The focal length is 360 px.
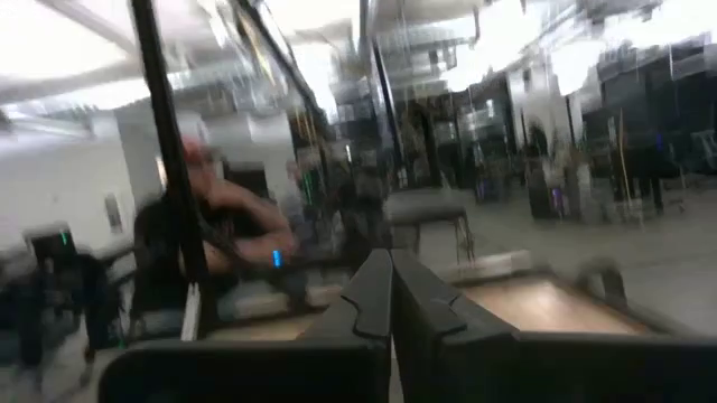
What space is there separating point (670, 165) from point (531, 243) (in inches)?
72.00

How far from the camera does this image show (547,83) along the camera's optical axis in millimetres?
4591

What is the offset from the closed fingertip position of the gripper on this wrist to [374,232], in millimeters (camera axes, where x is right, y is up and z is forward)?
(23, -29, 498)

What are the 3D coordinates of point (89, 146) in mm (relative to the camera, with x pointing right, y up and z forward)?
(-3052, 661, 4132)

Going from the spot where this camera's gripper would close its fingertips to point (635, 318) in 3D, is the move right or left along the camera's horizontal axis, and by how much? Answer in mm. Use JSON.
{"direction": "right", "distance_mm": 399}

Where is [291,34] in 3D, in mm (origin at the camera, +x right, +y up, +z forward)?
(-736, 1982, 4228)

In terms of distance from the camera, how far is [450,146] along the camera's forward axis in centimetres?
515.4

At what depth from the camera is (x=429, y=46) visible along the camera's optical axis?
4783 mm

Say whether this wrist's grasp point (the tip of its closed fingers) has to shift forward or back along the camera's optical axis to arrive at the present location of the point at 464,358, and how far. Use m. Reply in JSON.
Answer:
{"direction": "back", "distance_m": 0.056}

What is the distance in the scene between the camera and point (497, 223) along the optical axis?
5.105 meters

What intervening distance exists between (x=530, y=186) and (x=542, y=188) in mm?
153

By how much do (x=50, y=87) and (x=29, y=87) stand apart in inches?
6.88

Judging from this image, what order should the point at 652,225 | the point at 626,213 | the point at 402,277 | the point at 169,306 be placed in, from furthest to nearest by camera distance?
the point at 626,213 > the point at 652,225 > the point at 169,306 > the point at 402,277

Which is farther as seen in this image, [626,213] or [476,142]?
[476,142]

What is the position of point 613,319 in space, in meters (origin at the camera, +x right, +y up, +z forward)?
(0.400, -0.179, 0.556)

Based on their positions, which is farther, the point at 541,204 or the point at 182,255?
the point at 541,204

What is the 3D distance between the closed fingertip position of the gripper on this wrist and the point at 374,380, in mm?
74

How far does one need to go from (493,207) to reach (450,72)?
76.68 inches

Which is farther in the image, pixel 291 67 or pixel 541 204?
pixel 541 204

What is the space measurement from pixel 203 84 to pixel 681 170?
565.4 cm

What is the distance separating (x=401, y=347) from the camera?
0.087 m

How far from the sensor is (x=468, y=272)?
0.836m

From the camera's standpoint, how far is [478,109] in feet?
16.335

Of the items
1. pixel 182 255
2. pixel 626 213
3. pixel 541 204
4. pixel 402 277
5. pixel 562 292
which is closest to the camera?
pixel 402 277

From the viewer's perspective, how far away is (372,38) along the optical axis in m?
4.467

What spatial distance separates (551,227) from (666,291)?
2.172 m

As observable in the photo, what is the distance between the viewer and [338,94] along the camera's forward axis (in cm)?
453.3
